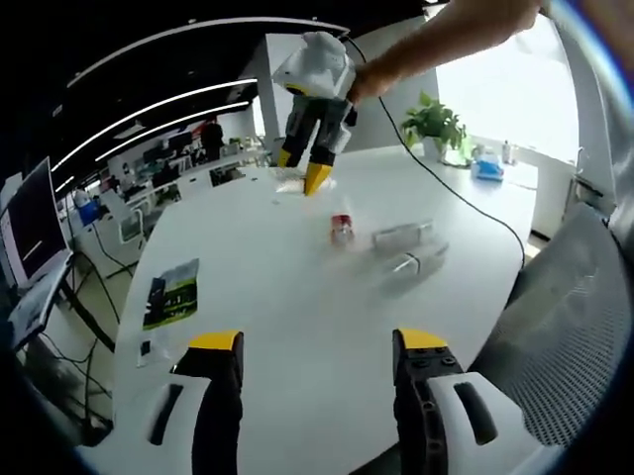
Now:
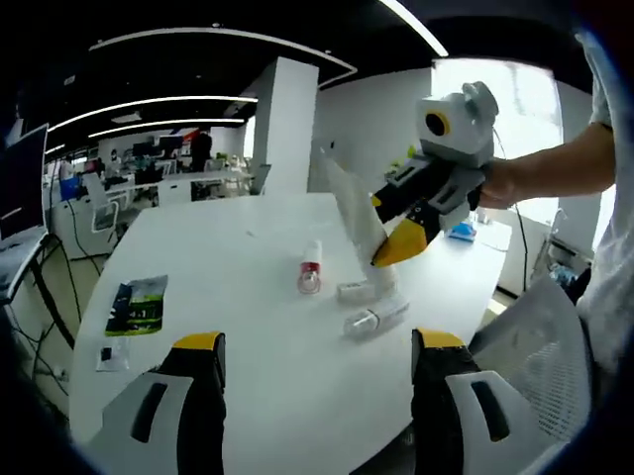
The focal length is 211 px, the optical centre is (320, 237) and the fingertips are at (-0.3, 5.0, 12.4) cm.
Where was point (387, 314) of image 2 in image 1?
[428, 256]
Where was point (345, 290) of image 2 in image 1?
[380, 237]
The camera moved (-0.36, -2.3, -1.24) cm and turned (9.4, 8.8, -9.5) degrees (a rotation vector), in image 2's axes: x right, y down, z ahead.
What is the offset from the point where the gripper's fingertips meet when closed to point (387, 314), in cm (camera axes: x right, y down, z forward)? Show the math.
Match in image 1: (428, 256)
Lens distortion: too large to triangulate
Estimated depth ≈ 28.6 cm
Right of the camera ≈ 9.9 cm
Down from the camera ≈ 11.4 cm
Offset = (right, down, depth) - fingertips = (9.9, 11.4, 28.6) - (-0.3, 5.0, 12.4) = (10.2, 6.4, 16.2) cm
Between the fingers? no
